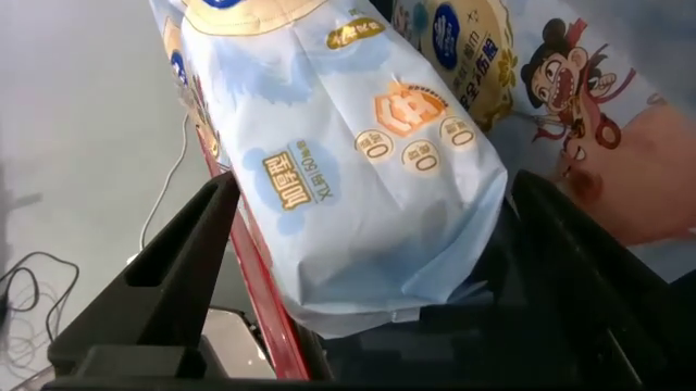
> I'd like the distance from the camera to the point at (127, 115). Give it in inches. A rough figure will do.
50
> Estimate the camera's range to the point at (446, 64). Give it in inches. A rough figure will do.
8
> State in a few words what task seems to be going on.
Picking up a soft package
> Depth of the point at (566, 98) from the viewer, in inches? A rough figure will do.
5
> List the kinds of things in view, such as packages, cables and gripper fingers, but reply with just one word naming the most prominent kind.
Packages
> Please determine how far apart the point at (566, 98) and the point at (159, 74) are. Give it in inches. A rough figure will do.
58
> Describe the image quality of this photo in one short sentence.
The photo is slightly soft and grainy, with dark areas around the gripper.
